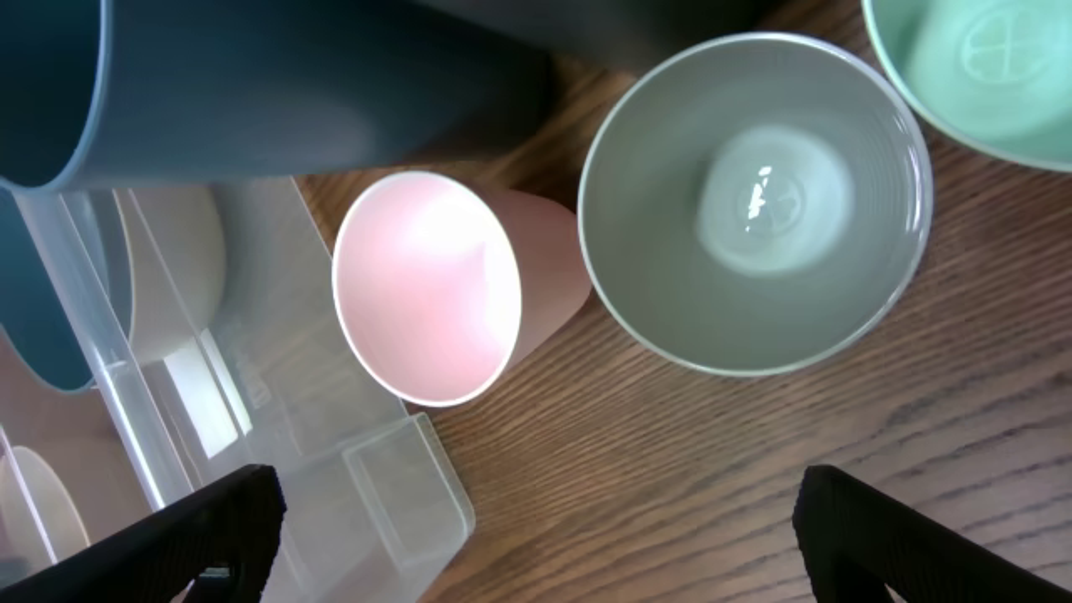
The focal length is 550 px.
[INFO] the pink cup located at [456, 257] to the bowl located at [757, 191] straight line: 0.117 m
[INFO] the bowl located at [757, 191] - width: 0.073 m
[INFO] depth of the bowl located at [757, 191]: 0.193 m
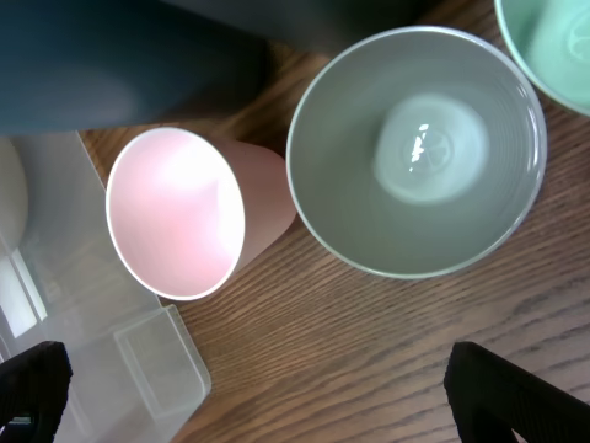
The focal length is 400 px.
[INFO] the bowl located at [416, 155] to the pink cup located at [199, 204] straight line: 0.116 m
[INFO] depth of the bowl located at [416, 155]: 0.195 m
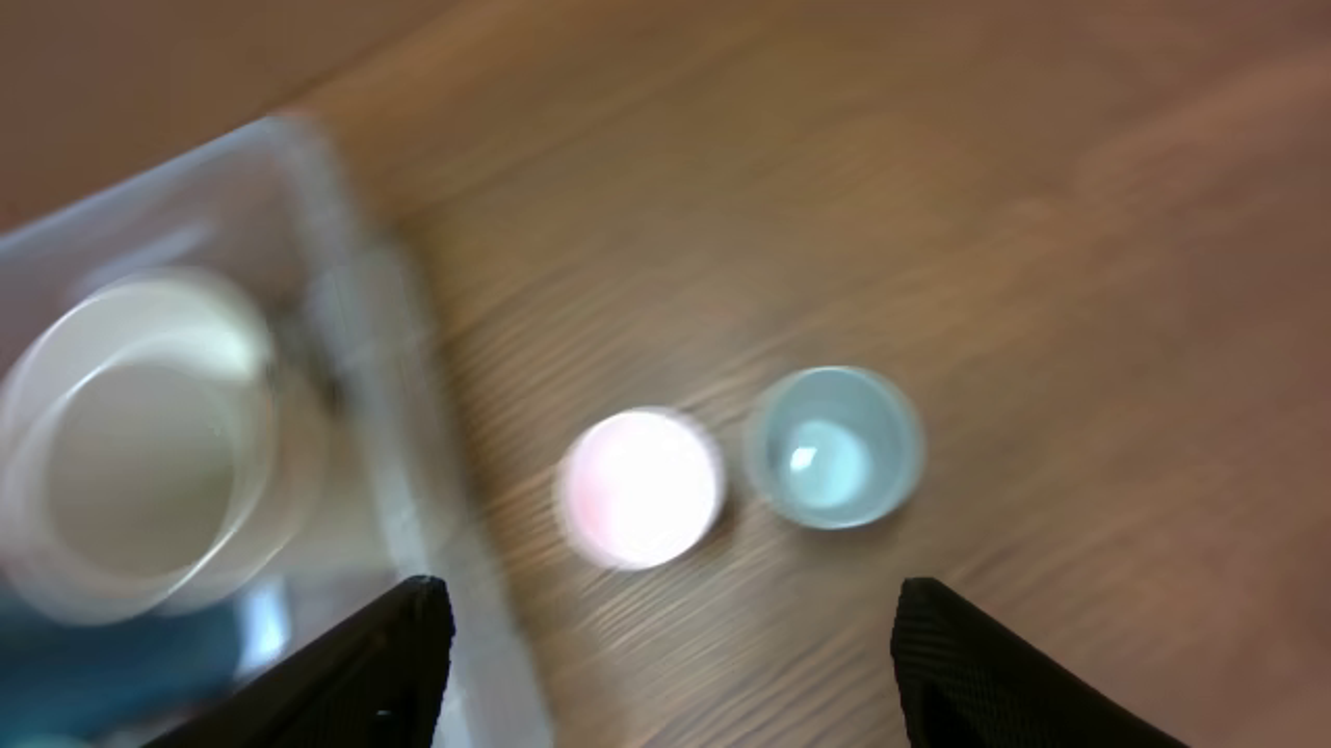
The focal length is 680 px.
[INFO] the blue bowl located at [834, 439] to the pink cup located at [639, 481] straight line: 0.130 m
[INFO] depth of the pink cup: 0.339 m
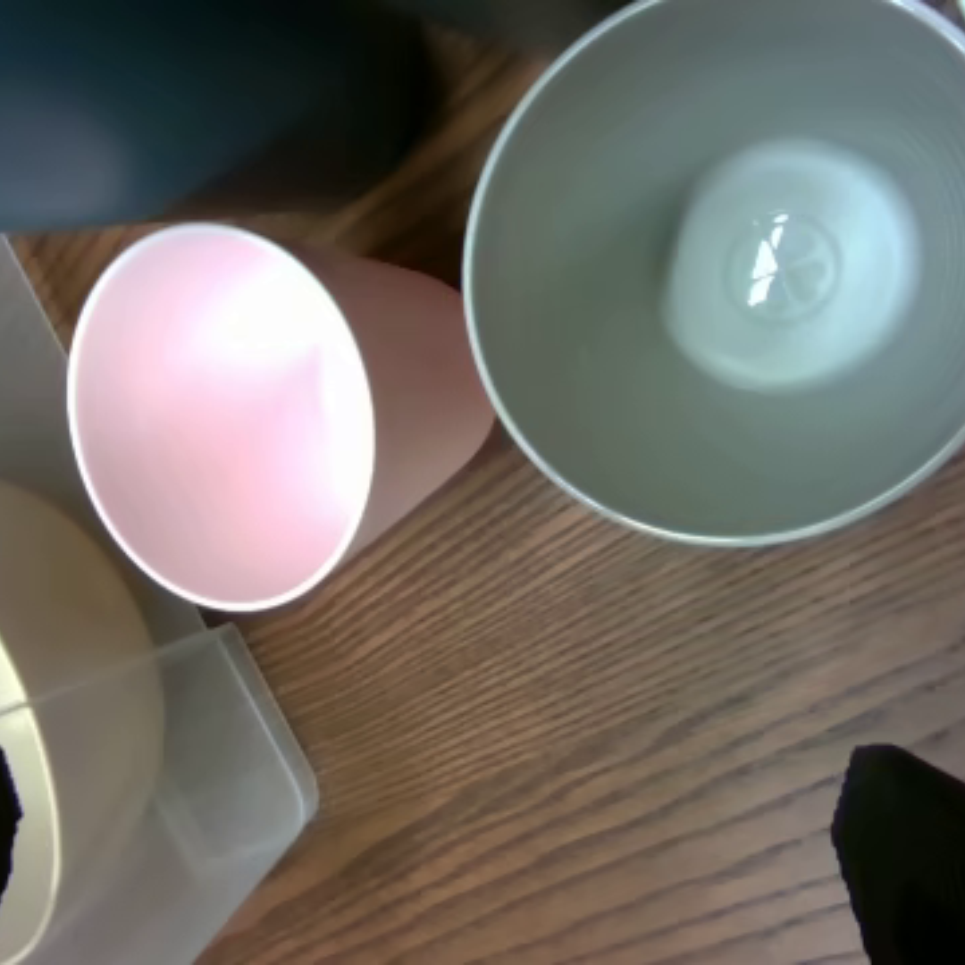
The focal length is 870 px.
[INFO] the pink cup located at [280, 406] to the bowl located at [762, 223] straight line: 0.119 m
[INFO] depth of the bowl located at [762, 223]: 0.188 m
